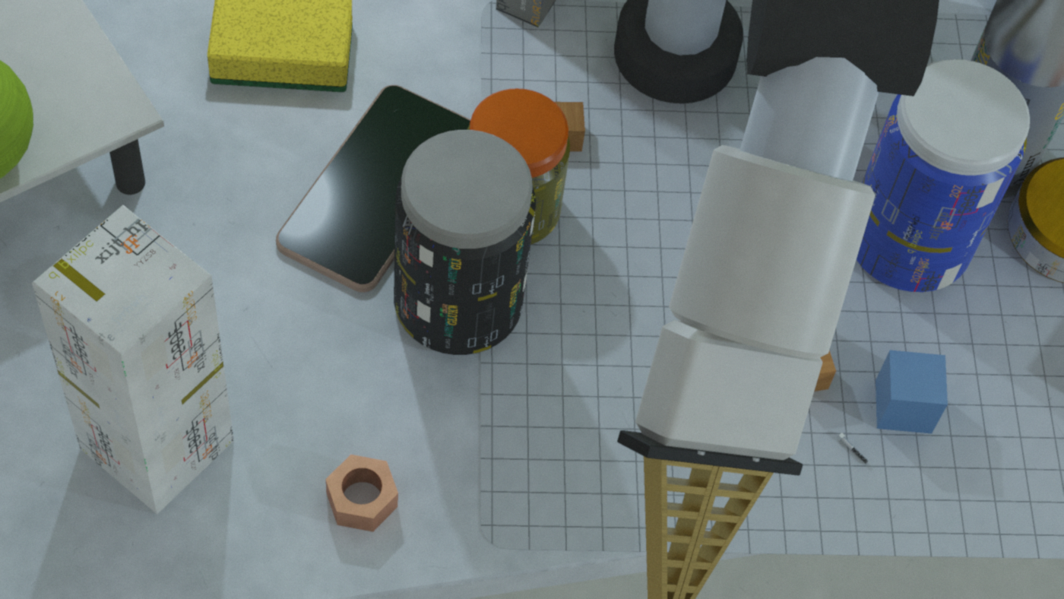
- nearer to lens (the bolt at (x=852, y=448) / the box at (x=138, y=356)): box
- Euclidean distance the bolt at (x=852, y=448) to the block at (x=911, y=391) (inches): 2.1
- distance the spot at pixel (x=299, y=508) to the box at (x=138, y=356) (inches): 7.8
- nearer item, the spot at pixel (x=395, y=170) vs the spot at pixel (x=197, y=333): spot at pixel (x=197, y=333)
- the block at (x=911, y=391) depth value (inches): 47.8
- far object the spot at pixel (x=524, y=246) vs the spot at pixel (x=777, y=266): spot at pixel (x=524, y=246)
